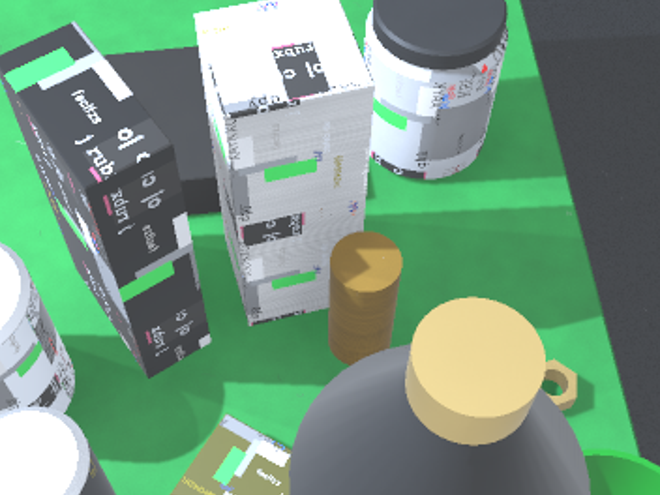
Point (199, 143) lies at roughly 59.6 centimeters from the camera.
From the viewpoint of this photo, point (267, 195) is 46.5 centimeters away.
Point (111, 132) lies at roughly 41.1 centimeters from the camera.
